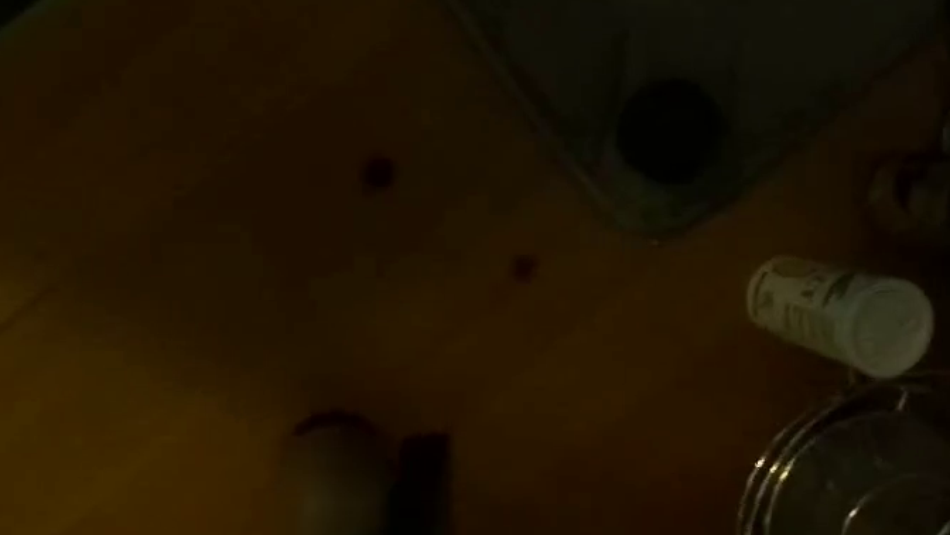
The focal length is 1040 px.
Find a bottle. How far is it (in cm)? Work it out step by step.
Location: (851, 314)
Endpoints: (831, 356), (848, 270)
Span in the image = √((848 − 831)² + (356 − 270)²) = 88 px
Real span ≈ 3.7 cm
Depth = focal length × real span ÷ span in the image = 1040 × 3.7 ÷ 88 = 43.7 cm
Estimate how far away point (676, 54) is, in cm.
46.2
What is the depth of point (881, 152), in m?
0.503
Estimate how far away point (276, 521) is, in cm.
46.0
